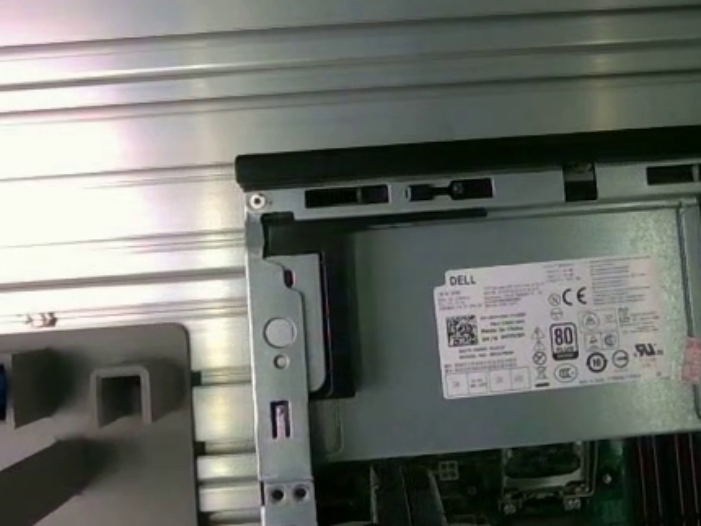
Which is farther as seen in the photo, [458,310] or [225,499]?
[225,499]

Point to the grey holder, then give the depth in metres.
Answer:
(38,500), 0.313 metres

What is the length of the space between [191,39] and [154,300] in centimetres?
15.5

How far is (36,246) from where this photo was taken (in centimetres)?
37.7

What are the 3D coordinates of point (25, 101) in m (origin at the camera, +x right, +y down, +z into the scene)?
(-0.192, -0.095, 0.379)

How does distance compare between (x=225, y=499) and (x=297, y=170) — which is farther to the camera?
(x=225, y=499)

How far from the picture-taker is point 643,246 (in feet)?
0.706

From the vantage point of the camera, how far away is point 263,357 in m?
0.200

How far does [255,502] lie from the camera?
37.0cm

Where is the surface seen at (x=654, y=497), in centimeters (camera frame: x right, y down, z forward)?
(16.5, 12.7, 34.6)

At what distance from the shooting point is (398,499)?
0.466 feet

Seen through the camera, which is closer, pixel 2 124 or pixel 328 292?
pixel 328 292

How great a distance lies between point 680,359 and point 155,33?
32.8cm

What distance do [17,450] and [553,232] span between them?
1.038ft

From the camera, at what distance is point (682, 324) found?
0.703ft

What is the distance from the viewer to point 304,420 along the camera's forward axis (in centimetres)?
19.9

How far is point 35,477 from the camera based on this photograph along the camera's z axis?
1.027ft

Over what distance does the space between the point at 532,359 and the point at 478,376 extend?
19 millimetres
